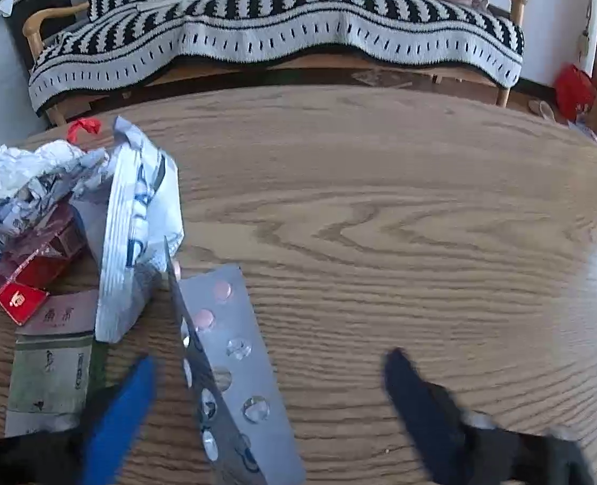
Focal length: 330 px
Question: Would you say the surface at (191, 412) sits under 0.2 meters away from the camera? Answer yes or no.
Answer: yes

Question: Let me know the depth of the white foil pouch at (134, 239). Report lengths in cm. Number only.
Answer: 13.0

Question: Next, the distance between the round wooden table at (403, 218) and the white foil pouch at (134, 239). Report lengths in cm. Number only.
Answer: 14.9

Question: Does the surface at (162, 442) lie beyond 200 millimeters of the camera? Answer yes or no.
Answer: no

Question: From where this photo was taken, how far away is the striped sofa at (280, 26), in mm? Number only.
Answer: 759

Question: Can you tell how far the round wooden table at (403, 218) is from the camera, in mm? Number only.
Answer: 194

